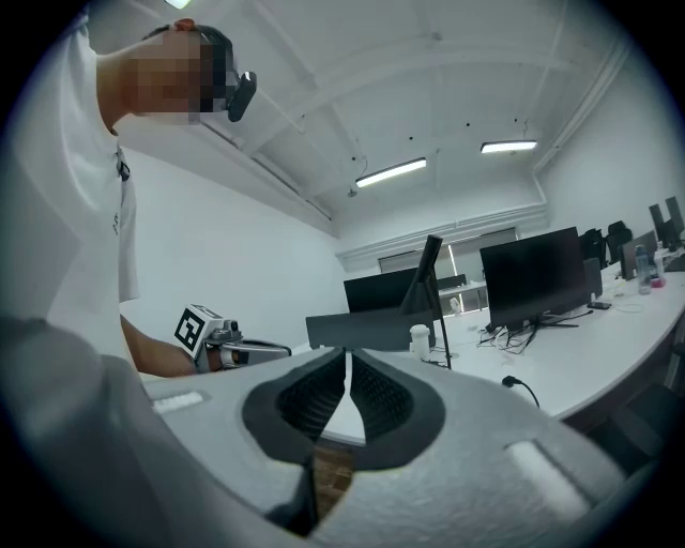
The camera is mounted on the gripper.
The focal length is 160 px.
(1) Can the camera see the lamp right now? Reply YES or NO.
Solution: YES
